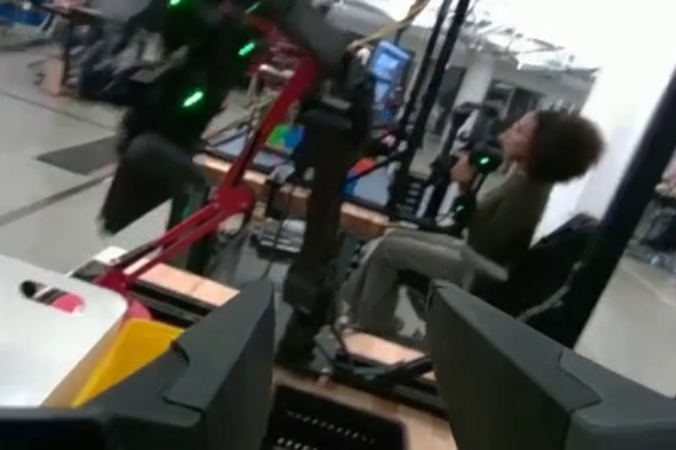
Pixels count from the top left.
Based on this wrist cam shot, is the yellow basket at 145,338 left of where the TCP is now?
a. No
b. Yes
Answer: b
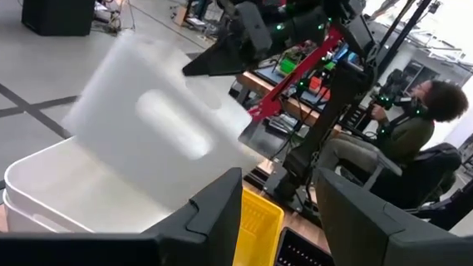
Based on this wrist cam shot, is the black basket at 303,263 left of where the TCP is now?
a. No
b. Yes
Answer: a
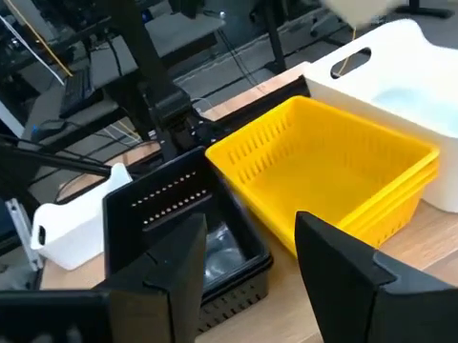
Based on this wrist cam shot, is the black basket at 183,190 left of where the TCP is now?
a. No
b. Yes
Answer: b
